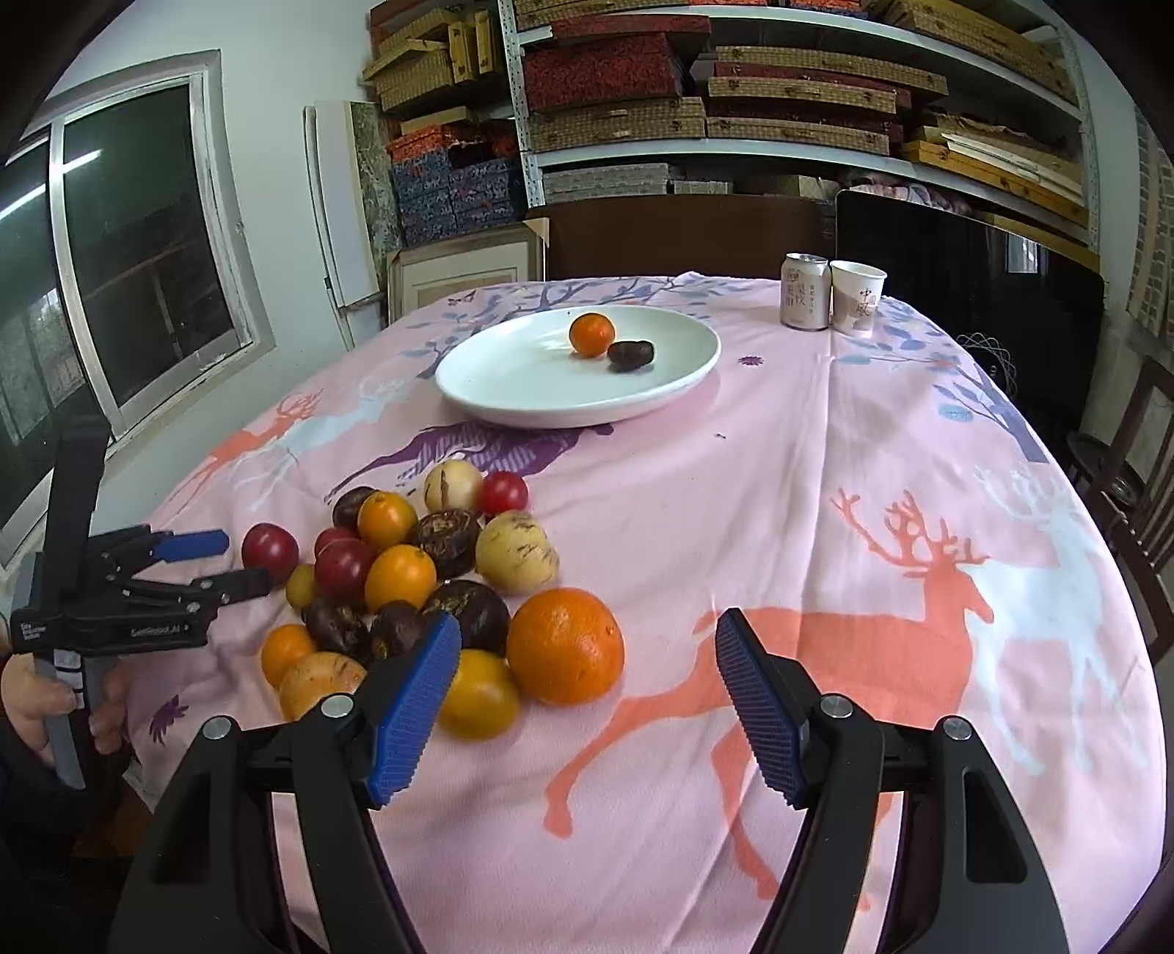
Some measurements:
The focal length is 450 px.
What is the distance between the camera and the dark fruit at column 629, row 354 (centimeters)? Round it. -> 38 cm.
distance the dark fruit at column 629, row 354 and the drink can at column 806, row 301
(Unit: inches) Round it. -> 10 in.
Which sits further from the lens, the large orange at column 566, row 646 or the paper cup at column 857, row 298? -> The paper cup.
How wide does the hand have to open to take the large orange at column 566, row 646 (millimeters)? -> 44 mm.
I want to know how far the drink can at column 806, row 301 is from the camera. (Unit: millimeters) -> 456 mm.
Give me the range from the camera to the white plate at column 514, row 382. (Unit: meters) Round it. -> 0.41 m.
